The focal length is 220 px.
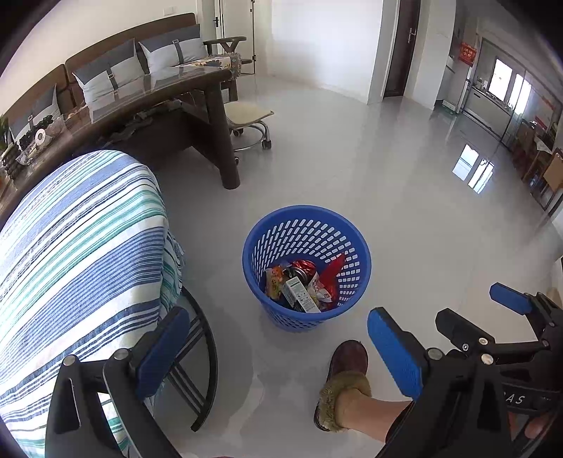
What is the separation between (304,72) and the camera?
1.850m

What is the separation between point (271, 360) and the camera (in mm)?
520

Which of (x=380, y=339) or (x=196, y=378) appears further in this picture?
(x=196, y=378)

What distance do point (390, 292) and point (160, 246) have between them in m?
0.672

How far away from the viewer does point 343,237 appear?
0.484 metres

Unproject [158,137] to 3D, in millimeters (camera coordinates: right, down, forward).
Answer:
(-517, -457, 748)

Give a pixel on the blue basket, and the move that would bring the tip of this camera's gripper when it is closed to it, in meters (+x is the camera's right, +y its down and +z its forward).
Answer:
(306, 226), offset (0.070, -0.077, 0.387)

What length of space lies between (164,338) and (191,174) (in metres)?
0.985

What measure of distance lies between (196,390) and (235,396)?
0.110 m

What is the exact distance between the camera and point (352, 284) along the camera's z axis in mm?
453

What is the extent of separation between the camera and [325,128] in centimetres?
122.8

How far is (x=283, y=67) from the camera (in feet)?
6.451

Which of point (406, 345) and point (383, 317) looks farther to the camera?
point (383, 317)

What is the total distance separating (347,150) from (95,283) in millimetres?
1220

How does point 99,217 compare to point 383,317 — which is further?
point 99,217

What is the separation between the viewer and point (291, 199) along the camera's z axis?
83.7cm

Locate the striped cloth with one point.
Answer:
(70, 247)

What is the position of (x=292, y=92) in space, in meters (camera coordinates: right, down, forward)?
(0.139, -1.422, 1.683)

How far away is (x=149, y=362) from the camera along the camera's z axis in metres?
0.065
